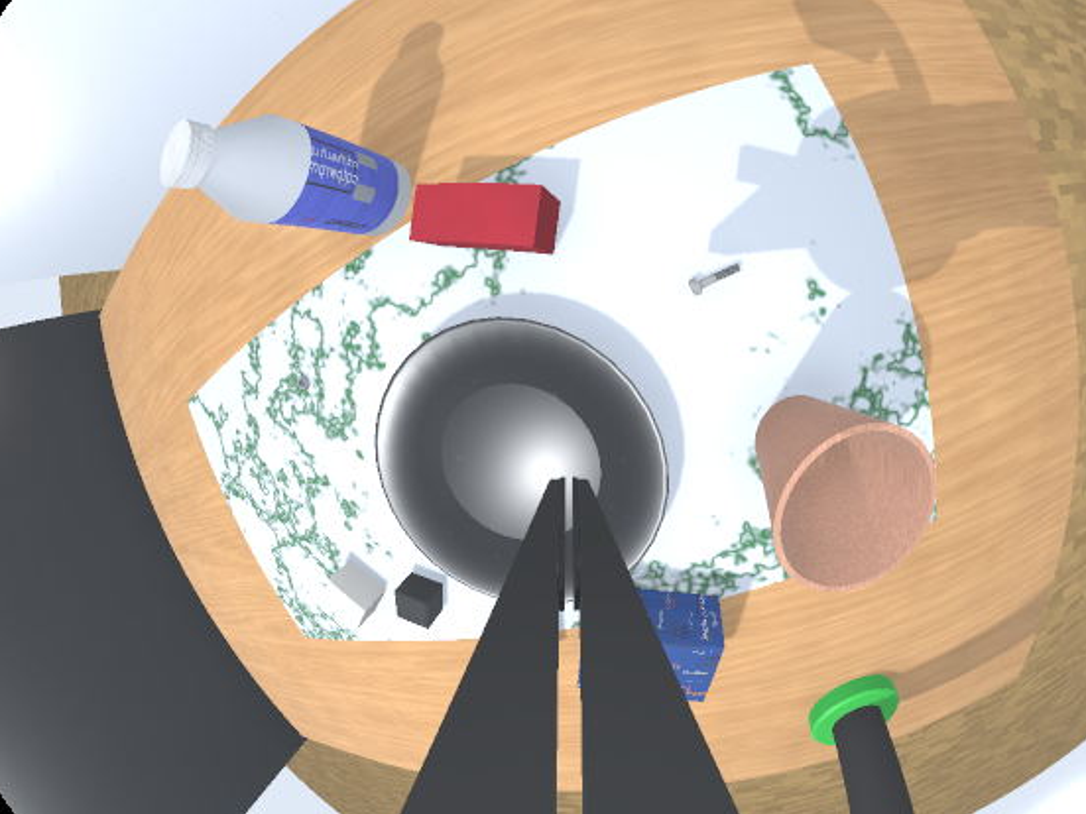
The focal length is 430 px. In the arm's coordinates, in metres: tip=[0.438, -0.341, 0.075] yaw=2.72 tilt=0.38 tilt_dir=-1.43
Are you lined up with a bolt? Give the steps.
Bolt: pixel (713, 278)
Going straight down, the gripper lands at: (616, 393)
Error right in the picture ≈ 0.052 m
Error up in the picture ≈ 0.063 m
Picture right, in the arm's axes = (cos(yaw), sin(yaw)) = (cos(2.72), sin(2.72)) = (-0.912, 0.409)
Picture up, in the arm's axes = (-sin(yaw), cos(yaw)) = (-0.409, -0.912)
Move = error right × picture right + error up × picture up = 0.052 × (-0.912, 0.409) + 0.063 × (-0.409, -0.912) = (-0.073, -0.036) m
New position = tip + move = (0.438, -0.341) + (-0.073, -0.036) = (0.365, -0.377) m
Length of the move = √((-0.073)² + (-0.036)²) = 0.081 m
Lined up (within 0.02 m)? 0.081 ≥ 0.02, so no
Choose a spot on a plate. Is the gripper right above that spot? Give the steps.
Plate: pixel (504, 443)
Going straight down, the gripper lands at: (616, 393)
Error right in the picture ≈ -0.071 m
Error up in the picture ≈ -0.040 m
Picture right, in the arm's axes = (cos(yaw), sin(yaw)) = (cos(2.72), sin(2.72)) = (-0.912, 0.409)
Picture up, in the arm's axes = (-sin(yaw), cos(yaw)) = (-0.409, -0.912)
Move = error right × picture right + error up × picture up = -0.071 × (-0.912, 0.409) + (-0.040) × (-0.409, -0.912) = (0.081, 0.007) m
New position = tip + move = (0.438, -0.341) + (0.081, 0.007) = (0.519, -0.334) m
Length of the move = √(0.081² + 0.007²) = 0.081 m
Lined up (within 0.02 m)? 0.081 ≥ 0.02, so no
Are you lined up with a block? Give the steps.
Block: pixel (486, 217)
Going straight down, the gripper lands at: (616, 393)
Error right in the picture ≈ -0.063 m
Error up in the picture ≈ 0.094 m
Picture right, in the arm's axes = (cos(yaw), sin(yaw)) = (cos(2.72), sin(2.72)) = (-0.912, 0.409)
Picture up, in the arm's axes = (-sin(yaw), cos(yaw)) = (-0.409, -0.912)
Move = error right × picture right + error up × picture up = -0.063 × (-0.912, 0.409) + 0.094 × (-0.409, -0.912) = (0.019, -0.111) m
New position = tip + move = (0.438, -0.341) + (0.019, -0.111) = (0.457, -0.452) m
Length of the move = √(0.019² + (-0.111)²) = 0.113 m
Lined up (within 0.02 m)? 0.113 ≥ 0.02, so no
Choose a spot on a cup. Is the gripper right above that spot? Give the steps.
Cup: pixel (843, 492)
Going straight down, the gripper lands at: (616, 393)
Error right in the picture ≈ 0.131 m
Error up in the picture ≈ -0.046 m
Picture right, in the arm's axes = (cos(yaw), sin(yaw)) = (cos(2.72), sin(2.72)) = (-0.912, 0.409)
Picture up, in the arm's axes = (-sin(yaw), cos(yaw)) = (-0.409, -0.912)
Move = error right × picture right + error up × picture up = 0.131 × (-0.912, 0.409) + (-0.046) × (-0.409, -0.912) = (-0.101, 0.096) m
New position = tip + move = (0.438, -0.341) + (-0.101, 0.096) = (0.337, -0.245) m
Length of the move = √((-0.101)² + 0.096²) = 0.139 m
Lined up (within 0.02 m)? 0.139 ≥ 0.02, so no
